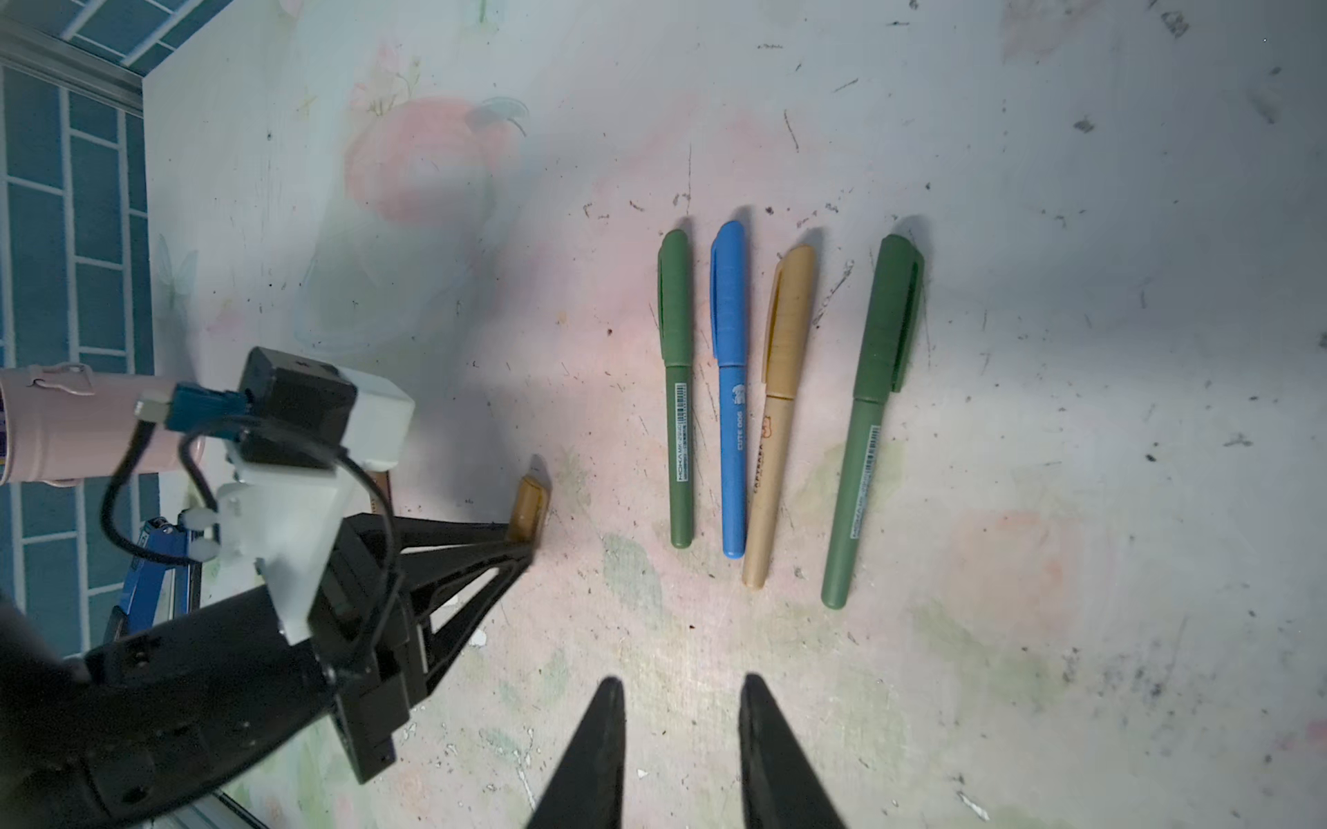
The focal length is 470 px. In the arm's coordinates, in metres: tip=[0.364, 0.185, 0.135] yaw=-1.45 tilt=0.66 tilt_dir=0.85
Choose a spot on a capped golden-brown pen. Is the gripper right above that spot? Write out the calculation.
Capped golden-brown pen: at (775, 443)
Where the gripper would land: (802, 557)
Offset right in the image ≈ -0.008 m
Offset up in the image ≈ 0.046 m
Image right, in the arm's axes = (cos(yaw), sin(yaw)) = (cos(-1.45), sin(-1.45)) = (0.121, -0.993)
Image up, in the arm's axes = (-sin(yaw), cos(yaw)) = (0.993, 0.121)
Move = offset right * image right + offset up * image up = -0.008 * (0.121, -0.993) + 0.046 * (0.993, 0.121) = (0.045, 0.014) m
New position = tip + move = (0.364, 0.185) + (0.045, 0.014) = (0.409, 0.199) m
Distance to move = sqrt(0.045^2 + 0.014^2) = 0.047 m
Lined up (within 0.02 m)? 0.047 >= 0.02, so no
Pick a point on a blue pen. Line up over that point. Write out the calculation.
Blue pen: at (730, 443)
Where the gripper would land: (802, 557)
Offset right in the image ≈ -0.029 m
Offset up in the image ≈ 0.046 m
Image right, in the arm's axes = (cos(yaw), sin(yaw)) = (cos(-1.45), sin(-1.45)) = (0.121, -0.993)
Image up, in the arm's axes = (-sin(yaw), cos(yaw)) = (0.993, 0.121)
Move = offset right * image right + offset up * image up = -0.029 * (0.121, -0.993) + 0.046 * (0.993, 0.121) = (0.042, 0.034) m
New position = tip + move = (0.364, 0.185) + (0.042, 0.034) = (0.406, 0.219) m
Distance to move = sqrt(0.042^2 + 0.034^2) = 0.054 m
Lined up before moving (within 0.02 m)? 0.054 >= 0.02, so no
